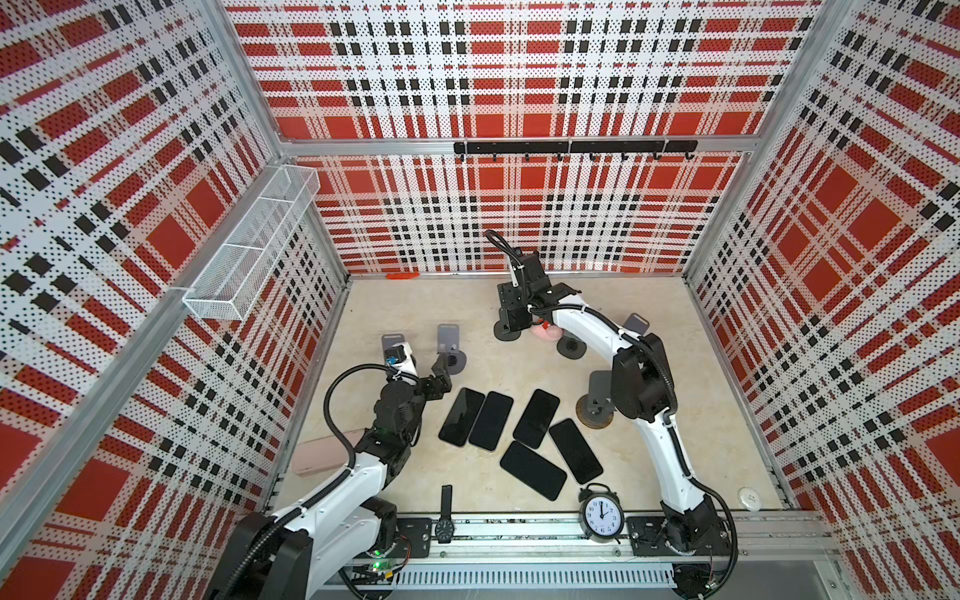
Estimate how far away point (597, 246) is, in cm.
122.4
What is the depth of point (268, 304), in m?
0.90
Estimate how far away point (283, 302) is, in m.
0.95
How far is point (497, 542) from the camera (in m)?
0.75
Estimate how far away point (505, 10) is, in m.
0.71
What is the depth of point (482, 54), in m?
0.77
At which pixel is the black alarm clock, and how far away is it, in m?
(600, 513), 0.755 m
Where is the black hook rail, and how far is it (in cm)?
(493, 148), 89.4 cm
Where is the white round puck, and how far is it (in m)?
(747, 496), 0.793 m
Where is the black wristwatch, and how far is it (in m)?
(445, 527), 0.760 m
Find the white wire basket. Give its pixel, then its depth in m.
(227, 286), 0.695 m
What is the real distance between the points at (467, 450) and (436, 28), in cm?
91.4
